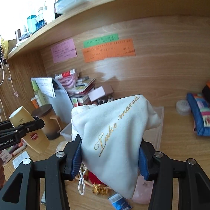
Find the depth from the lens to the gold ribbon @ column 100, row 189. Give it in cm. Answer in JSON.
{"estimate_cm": 19.0}

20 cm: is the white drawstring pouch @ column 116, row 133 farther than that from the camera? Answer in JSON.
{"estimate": false}

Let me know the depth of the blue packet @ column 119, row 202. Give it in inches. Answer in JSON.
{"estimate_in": 6.4}

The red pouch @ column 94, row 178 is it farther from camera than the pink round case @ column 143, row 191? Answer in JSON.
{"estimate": true}

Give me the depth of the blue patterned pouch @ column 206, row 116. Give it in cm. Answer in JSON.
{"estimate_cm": 22.0}

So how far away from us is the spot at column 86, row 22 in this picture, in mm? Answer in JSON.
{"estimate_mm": 257}

